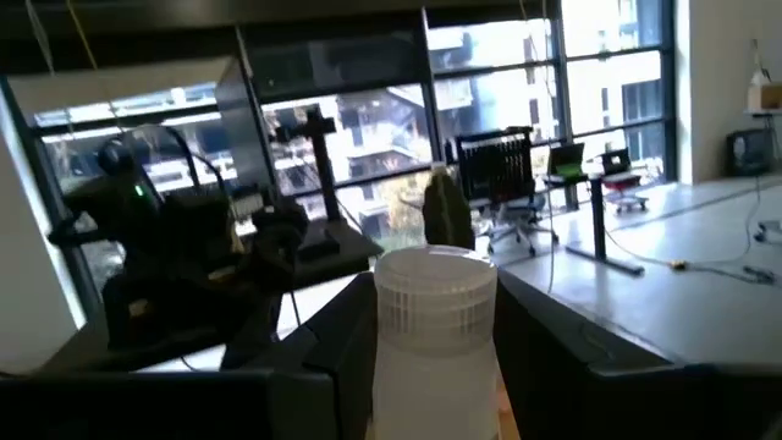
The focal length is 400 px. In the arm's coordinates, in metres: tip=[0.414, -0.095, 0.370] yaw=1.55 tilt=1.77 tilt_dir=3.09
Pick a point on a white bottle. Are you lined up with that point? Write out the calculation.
White bottle: pixel (435, 324)
Where the gripper would land if lowered straight down: (436, 288)
Offset right in the picture: about -0.003 m
Offset up in the picture: about -0.018 m
Picture right, in the arm's axes = (cos(yaw), sin(yaw)) = (cos(1.55), sin(1.55)) = (0.021, 1.000)
Picture up, in the arm's axes = (-sin(yaw), cos(yaw)) = (-1.000, 0.021)
Move = offset right * picture right + offset up * picture up = -0.003 * (0.021, 1.000) + (-0.018) * (-1.000, 0.021) = (0.018, -0.003) m
New position = tip + move = (0.414, -0.095) + (0.018, -0.003) = (0.432, -0.098) m
Length of the move = sqrt(0.018^2 + (-0.003)^2) = 0.018 m
Lined up (within 0.02 m)? 0.018 < 0.02, so yes
